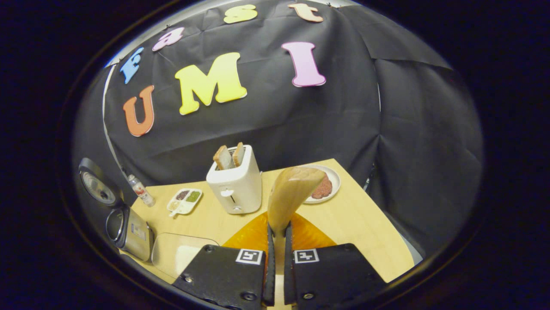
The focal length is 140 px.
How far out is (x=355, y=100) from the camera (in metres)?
0.62

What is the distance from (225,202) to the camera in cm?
36.4

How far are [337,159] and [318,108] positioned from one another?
1.167ft

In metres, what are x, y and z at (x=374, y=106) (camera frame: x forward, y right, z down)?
(0.638, 0.611, -0.365)

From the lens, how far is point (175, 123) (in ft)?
1.84

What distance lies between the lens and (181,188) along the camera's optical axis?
1.868 ft

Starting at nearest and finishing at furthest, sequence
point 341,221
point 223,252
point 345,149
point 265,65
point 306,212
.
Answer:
point 223,252 < point 341,221 < point 306,212 < point 265,65 < point 345,149

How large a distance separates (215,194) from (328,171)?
404mm

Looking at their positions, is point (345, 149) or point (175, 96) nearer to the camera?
point (175, 96)

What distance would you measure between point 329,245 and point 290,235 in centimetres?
3.2

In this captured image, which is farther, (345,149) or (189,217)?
(345,149)

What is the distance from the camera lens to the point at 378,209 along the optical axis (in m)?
0.30

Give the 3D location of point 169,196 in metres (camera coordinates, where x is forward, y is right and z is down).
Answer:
(0.511, -0.537, 0.218)

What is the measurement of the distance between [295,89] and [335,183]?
0.50 meters

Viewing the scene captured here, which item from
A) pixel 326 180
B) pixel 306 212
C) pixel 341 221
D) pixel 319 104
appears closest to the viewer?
pixel 341 221

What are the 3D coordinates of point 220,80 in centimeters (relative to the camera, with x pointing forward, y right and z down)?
(52.6, -26.7, -41.9)

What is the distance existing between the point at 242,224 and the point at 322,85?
74.7 cm

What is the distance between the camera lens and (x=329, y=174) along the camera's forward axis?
0.49 meters

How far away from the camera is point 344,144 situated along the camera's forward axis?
734mm

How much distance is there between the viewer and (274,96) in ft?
1.92

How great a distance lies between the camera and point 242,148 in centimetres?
47.7

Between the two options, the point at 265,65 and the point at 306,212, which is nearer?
the point at 306,212

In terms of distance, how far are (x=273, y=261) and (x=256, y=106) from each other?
2.106 feet
